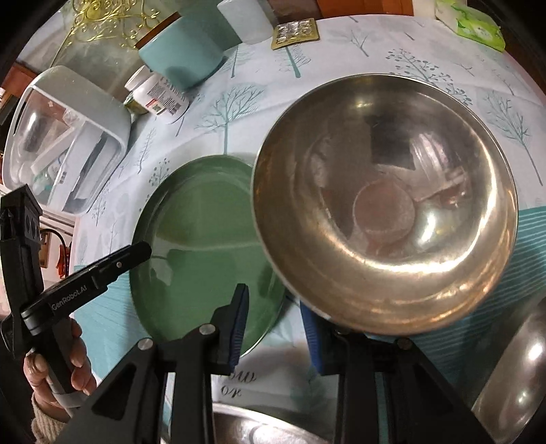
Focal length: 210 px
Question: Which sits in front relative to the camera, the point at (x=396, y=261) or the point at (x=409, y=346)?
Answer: The point at (x=409, y=346)

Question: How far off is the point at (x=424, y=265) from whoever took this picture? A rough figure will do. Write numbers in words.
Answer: Seventy-three millimetres

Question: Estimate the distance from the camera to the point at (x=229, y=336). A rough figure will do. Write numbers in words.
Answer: Seventy-five millimetres

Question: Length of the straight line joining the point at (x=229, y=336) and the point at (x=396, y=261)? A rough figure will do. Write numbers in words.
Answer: Seventy-nine millimetres

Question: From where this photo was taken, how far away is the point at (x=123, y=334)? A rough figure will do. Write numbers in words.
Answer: Two hundred millimetres

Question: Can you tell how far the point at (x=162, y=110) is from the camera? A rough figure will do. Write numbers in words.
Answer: Two hundred twenty-three millimetres

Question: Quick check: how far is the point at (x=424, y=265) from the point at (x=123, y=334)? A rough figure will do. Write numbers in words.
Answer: Three hundred seventeen millimetres

